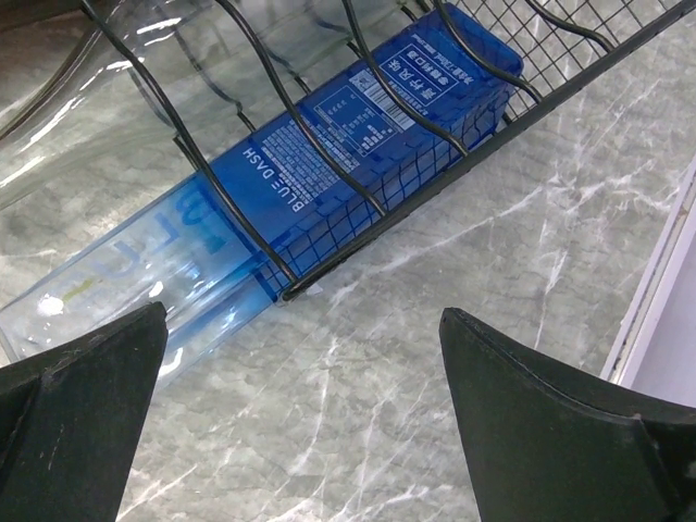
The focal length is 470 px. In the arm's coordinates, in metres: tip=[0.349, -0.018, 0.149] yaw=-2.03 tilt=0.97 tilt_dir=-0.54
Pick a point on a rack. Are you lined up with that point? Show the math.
Rack: at (570, 40)
Where the gripper would land if it went straight down: (282, 312)
Offset right in the picture ~ 0.200 m
Offset up in the picture ~ 0.187 m
Picture right, in the arm's axes = (cos(yaw), sin(yaw)) = (cos(-2.03), sin(-2.03)) = (-0.443, -0.896)
Picture up, in the arm's axes = (-sin(yaw), cos(yaw)) = (0.896, -0.443)
Move = offset right * picture right + offset up * picture up = 0.200 * (-0.443, -0.896) + 0.187 * (0.896, -0.443) = (0.079, -0.262) m
Target = tip + move = (0.349, -0.018) + (0.079, -0.262) = (0.428, -0.280) m
Length of the move = sqrt(0.079**2 + (-0.262)**2) = 0.274 m
Lined up (within 0.02 m)? 0.274 >= 0.02, so no
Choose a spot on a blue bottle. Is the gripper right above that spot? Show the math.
Blue bottle: at (176, 258)
Where the gripper would land if it went straight down: (282, 312)
Offset right in the picture ~ -0.051 m
Offset up in the picture ~ 0.025 m
Picture right, in the arm's axes = (cos(yaw), sin(yaw)) = (cos(-2.03), sin(-2.03)) = (-0.443, -0.896)
Picture up, in the arm's axes = (-sin(yaw), cos(yaw)) = (0.896, -0.443)
Move = offset right * picture right + offset up * picture up = -0.051 * (-0.443, -0.896) + 0.025 * (0.896, -0.443) = (0.045, 0.035) m
Target = tip + move = (0.349, -0.018) + (0.045, 0.035) = (0.394, 0.017) m
Length of the move = sqrt(0.045**2 + 0.035**2) = 0.057 m
Lined up (within 0.02 m)? 0.057 >= 0.02, so no
